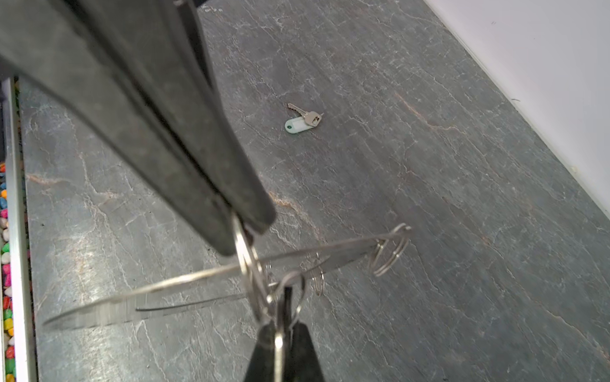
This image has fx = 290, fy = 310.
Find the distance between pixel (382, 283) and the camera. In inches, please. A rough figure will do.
14
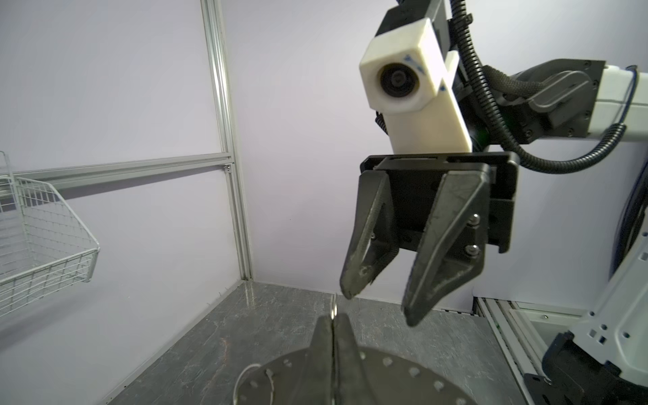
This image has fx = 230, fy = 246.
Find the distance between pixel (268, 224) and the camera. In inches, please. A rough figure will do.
30
